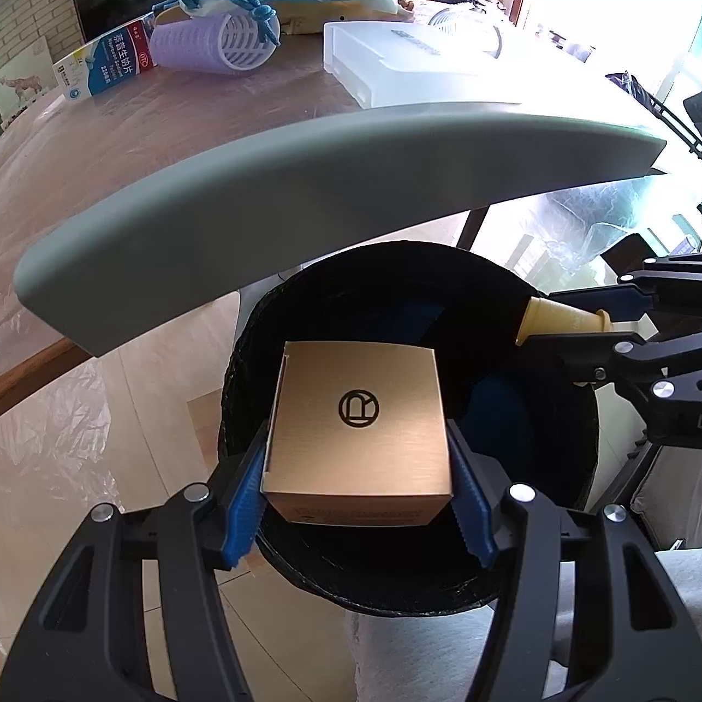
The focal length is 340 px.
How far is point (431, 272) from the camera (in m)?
0.231
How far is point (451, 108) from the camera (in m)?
0.068
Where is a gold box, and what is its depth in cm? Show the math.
Pixel: (357, 423)
Edge pixels: (269, 431), (444, 436)
Size in the image = sqrt((444 - 269)**2 + (436 - 431)**2) = 175 px
Physical size ~ 5.4 cm
Depth = focal length * physical size / size in the image = 340 * 5.4 / 175 = 10.5 cm
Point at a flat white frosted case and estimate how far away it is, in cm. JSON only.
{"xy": [388, 64], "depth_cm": 6.8}
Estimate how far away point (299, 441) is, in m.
0.097
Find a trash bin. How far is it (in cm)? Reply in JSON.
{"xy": [568, 429], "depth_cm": 19.0}
